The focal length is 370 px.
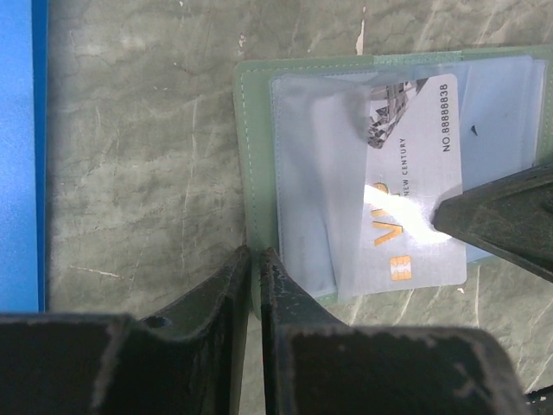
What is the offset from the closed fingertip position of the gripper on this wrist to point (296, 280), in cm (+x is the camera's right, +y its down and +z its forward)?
(1.7, 1.2, 0.9)

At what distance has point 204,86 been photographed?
13.1 centimetres

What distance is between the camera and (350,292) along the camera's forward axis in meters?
0.17

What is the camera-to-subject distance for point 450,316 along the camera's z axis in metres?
0.20

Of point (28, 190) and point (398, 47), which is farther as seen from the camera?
point (398, 47)

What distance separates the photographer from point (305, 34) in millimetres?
139

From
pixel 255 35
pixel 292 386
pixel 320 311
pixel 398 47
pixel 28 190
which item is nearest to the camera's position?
pixel 292 386

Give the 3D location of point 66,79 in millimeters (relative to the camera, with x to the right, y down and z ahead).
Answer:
(-66, -41, 116)

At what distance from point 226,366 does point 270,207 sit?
0.243ft

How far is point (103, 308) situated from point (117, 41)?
0.09m

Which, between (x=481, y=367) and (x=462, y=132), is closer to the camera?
(x=481, y=367)

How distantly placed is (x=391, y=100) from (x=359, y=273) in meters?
0.07

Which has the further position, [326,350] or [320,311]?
[320,311]

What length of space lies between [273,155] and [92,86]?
0.07 metres

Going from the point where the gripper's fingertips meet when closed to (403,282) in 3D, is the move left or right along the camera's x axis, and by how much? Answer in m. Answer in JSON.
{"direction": "right", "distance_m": 0.064}

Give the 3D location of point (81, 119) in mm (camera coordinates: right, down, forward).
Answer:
(-64, -29, 120)

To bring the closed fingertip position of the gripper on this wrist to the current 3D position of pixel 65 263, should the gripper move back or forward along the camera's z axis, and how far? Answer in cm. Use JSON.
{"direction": "back", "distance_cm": 2.0}

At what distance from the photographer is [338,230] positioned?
157 mm

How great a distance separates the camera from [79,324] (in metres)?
0.04

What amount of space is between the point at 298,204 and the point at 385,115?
1.93 inches

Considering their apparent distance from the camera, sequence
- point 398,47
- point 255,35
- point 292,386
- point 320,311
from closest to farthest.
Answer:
point 292,386 → point 320,311 → point 255,35 → point 398,47

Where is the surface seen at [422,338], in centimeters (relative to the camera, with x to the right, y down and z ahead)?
(1.3, 1.2, 3.4)

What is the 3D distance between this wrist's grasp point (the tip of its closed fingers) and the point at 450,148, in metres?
0.09

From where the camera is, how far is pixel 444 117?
0.15 m

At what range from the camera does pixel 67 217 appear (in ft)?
0.41

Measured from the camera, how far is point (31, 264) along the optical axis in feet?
0.39

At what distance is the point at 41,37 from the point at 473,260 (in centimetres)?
21.0
